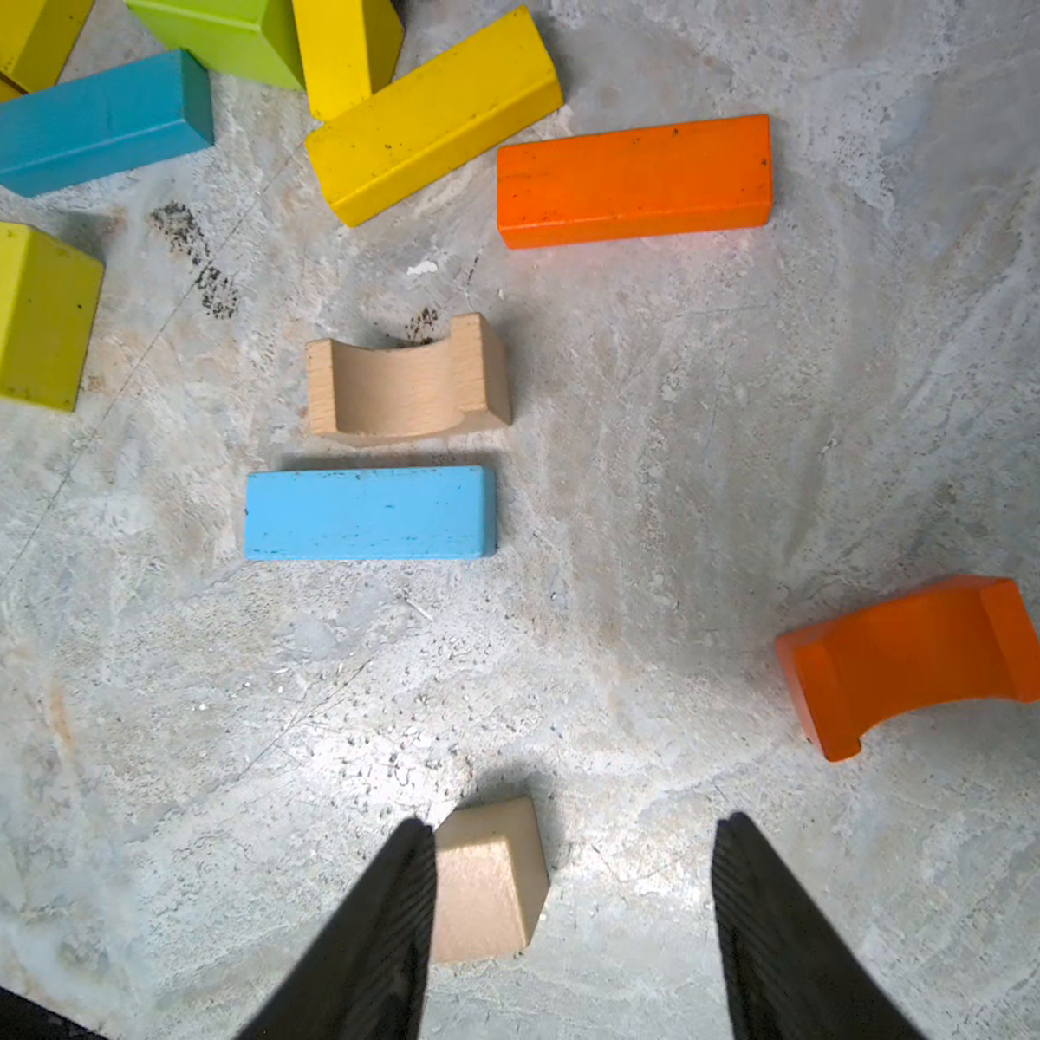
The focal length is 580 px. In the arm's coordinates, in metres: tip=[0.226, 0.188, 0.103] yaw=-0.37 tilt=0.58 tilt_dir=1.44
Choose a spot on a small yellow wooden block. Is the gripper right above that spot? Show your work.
Small yellow wooden block: at (11, 348)
Where the gripper would land: (602, 711)
Error right in the picture ~ -0.208 m
Error up in the picture ~ 0.114 m
Picture right, in the arm's axes = (cos(yaw), sin(yaw)) = (cos(-0.37), sin(-0.37)) = (0.932, -0.362)
Picture up, in the arm's axes = (-sin(yaw), cos(yaw)) = (0.362, 0.932)
Move = error right * picture right + error up * picture up = -0.208 * (0.932, -0.362) + 0.114 * (0.362, 0.932) = (-0.153, 0.182) m
Goal = tip + move = (0.226, 0.188) + (-0.153, 0.182) = (0.073, 0.370) m
Length of the move = sqrt((-0.153)**2 + 0.182**2) = 0.238 m
Lined up (within 0.02 m)? 0.238 >= 0.02, so no
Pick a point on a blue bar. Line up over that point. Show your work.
Blue bar: at (126, 117)
Where the gripper would land: (602, 711)
Error right in the picture ~ -0.182 m
Error up in the picture ~ 0.203 m
Picture right, in the arm's axes = (cos(yaw), sin(yaw)) = (cos(-0.37), sin(-0.37)) = (0.932, -0.362)
Picture up, in the arm's axes = (-sin(yaw), cos(yaw)) = (0.362, 0.932)
Move = error right * picture right + error up * picture up = -0.182 * (0.932, -0.362) + 0.203 * (0.362, 0.932) = (-0.096, 0.255) m
Goal = tip + move = (0.226, 0.188) + (-0.096, 0.255) = (0.130, 0.443) m
Length of the move = sqrt((-0.096)**2 + 0.255**2) = 0.272 m
Already lined up (within 0.02 m)? 0.272 >= 0.02, so no
